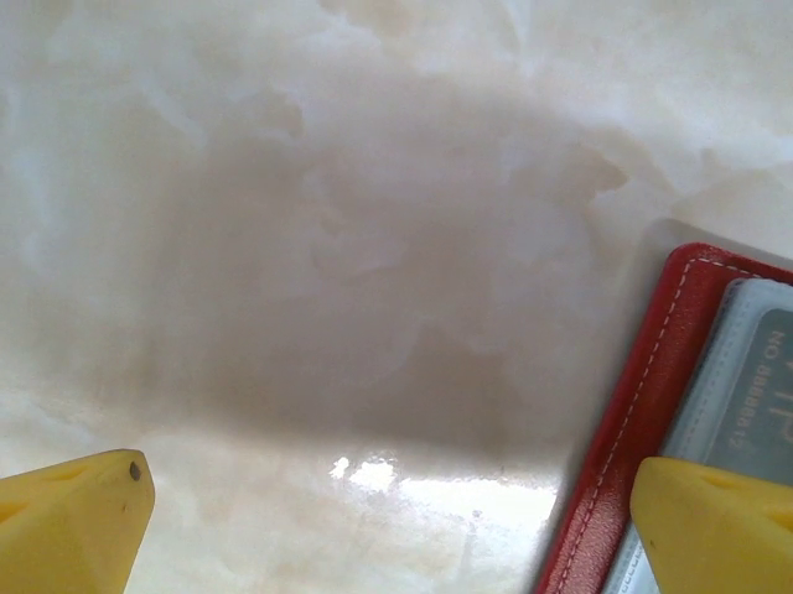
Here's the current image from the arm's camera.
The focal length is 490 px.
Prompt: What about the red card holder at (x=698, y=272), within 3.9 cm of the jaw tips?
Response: no

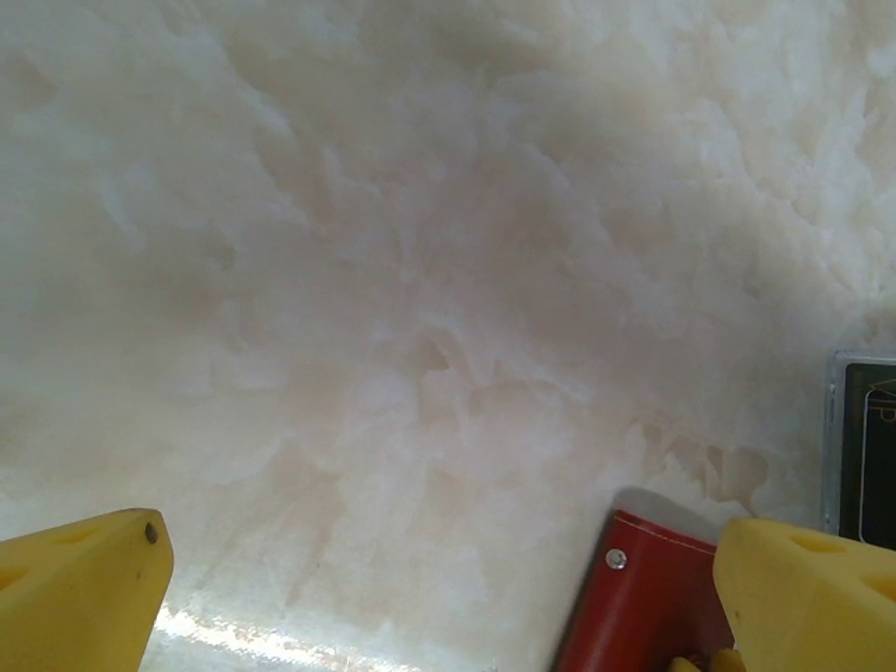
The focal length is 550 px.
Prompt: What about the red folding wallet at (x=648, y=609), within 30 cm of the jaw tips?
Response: yes

